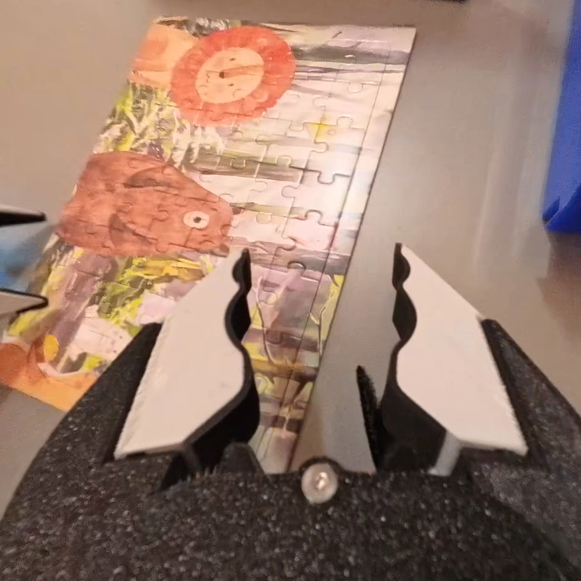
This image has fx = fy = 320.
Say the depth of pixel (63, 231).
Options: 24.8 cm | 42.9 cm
24.8 cm
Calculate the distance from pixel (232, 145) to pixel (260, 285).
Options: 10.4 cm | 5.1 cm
10.4 cm
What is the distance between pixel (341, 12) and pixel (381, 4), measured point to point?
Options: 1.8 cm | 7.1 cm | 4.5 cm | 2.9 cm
2.9 cm
